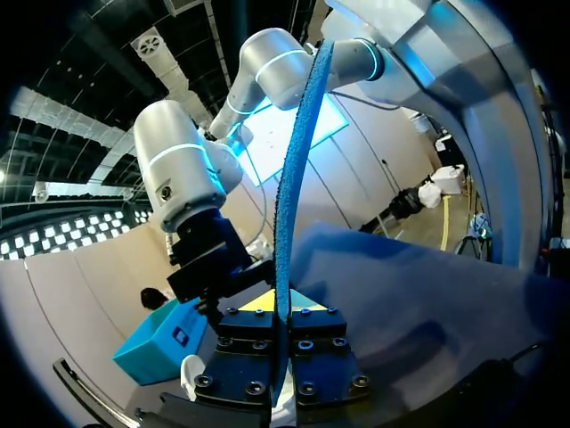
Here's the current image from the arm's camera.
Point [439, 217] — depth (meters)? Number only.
1.4

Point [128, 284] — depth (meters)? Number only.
1.6

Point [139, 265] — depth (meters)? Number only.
2.0

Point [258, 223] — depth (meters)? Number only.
2.3

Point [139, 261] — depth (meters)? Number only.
2.0

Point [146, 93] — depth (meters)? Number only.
2.5

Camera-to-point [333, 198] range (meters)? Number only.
2.2

